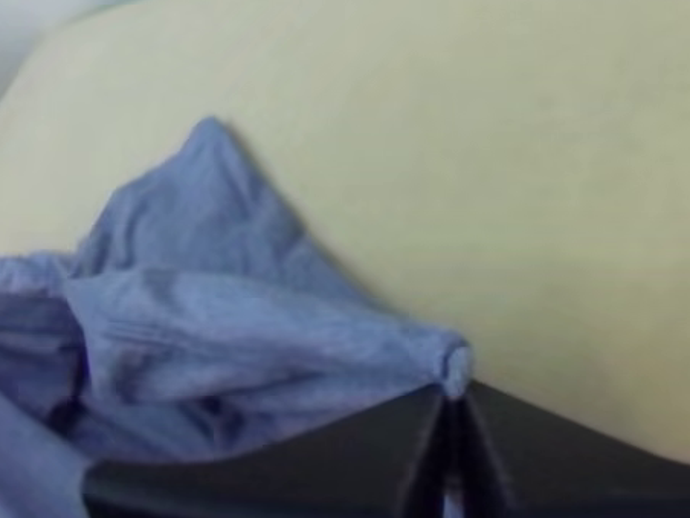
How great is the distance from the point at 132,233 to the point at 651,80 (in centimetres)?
29.1

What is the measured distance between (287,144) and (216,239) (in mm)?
72

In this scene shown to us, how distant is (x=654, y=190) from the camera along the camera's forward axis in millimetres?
198

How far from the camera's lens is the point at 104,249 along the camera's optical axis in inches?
11.27

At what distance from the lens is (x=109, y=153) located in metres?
0.368

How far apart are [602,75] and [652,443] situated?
182mm

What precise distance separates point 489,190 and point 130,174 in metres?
0.246

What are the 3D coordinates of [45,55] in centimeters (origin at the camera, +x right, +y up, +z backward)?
(-39.3, 24.6, -54.9)

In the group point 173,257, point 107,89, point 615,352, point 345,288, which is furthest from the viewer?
point 107,89

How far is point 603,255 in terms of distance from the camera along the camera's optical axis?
7.71 inches

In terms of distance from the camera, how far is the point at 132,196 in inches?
11.64

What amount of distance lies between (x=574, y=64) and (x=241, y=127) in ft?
0.647

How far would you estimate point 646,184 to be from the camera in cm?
20.1

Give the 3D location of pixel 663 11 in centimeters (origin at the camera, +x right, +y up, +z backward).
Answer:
(17.6, 14.6, -23.7)

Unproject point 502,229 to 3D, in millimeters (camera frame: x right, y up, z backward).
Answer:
(68, 13, -219)

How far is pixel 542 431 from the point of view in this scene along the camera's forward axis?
0.207 ft

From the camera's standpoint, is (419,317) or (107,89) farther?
(107,89)

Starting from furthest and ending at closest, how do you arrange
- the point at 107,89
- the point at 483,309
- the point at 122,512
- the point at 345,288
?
the point at 107,89, the point at 345,288, the point at 483,309, the point at 122,512

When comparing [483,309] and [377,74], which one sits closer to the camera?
[483,309]

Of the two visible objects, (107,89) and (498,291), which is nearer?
(498,291)

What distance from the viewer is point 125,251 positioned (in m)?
0.278

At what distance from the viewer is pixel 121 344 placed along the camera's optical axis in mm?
207

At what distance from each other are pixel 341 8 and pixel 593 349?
27.8cm
